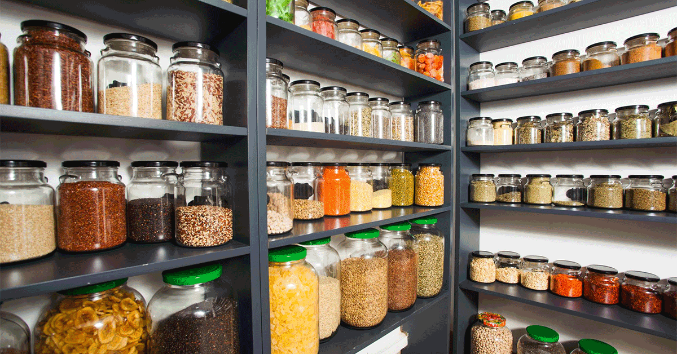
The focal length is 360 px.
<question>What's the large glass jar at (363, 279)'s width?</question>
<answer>12.5 centimetres</answer>
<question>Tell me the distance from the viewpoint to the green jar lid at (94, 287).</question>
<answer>60.1 centimetres</answer>
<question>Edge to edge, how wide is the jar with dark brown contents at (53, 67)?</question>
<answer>12.4 centimetres</answer>
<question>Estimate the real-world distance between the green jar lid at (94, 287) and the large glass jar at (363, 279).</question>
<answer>59.4 centimetres</answer>
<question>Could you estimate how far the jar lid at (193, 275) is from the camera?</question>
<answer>65.3 centimetres</answer>
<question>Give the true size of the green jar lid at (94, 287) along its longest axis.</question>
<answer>11.3 centimetres</answer>
